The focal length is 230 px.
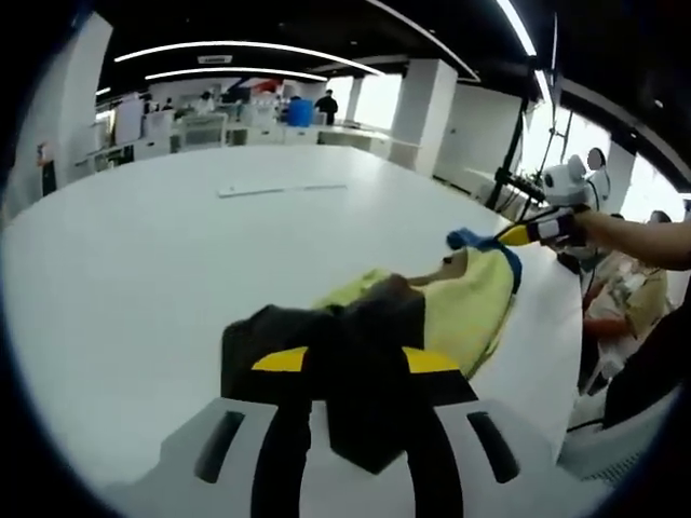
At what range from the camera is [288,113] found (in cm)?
217.1

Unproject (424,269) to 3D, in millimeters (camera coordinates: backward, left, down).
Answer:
(-274, -86, 17)

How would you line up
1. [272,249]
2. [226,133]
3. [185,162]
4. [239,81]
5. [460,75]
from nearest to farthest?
[272,249], [185,162], [226,133], [460,75], [239,81]

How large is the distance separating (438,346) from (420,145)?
4221mm

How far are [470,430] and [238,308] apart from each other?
0.605ft

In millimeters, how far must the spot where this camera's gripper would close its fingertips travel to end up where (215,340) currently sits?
106

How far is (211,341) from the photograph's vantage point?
0.459 ft

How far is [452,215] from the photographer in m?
0.490

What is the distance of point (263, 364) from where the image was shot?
87mm

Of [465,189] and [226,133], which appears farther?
[465,189]

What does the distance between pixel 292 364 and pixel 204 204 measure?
34.6 cm

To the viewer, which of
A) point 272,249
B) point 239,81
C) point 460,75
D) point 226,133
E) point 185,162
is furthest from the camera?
point 239,81

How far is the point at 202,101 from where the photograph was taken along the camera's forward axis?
373.2 centimetres

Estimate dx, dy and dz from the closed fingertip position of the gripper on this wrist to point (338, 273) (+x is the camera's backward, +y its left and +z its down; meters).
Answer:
(-0.115, 0.015, -0.031)

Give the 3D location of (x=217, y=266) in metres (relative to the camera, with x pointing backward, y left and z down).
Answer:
(-0.209, 0.144, 0.011)

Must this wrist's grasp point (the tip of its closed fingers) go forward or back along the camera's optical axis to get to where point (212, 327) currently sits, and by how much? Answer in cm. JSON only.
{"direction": "forward", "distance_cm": 2.6}

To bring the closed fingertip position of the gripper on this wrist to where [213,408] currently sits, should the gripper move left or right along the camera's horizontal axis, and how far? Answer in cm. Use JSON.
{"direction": "left", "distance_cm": 4.5}

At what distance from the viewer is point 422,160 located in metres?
3.904

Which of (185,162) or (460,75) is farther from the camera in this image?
(460,75)

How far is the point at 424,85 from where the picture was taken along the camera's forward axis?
3134 millimetres

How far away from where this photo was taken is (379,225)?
0.361m

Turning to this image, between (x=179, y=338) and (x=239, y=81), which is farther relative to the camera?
(x=239, y=81)

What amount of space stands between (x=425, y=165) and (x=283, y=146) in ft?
12.500

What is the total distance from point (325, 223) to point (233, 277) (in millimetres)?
164

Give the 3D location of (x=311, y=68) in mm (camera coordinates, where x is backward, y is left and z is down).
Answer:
(-4733, 1213, -5189)

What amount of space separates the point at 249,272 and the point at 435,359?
18.8 cm

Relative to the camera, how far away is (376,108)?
4.645m
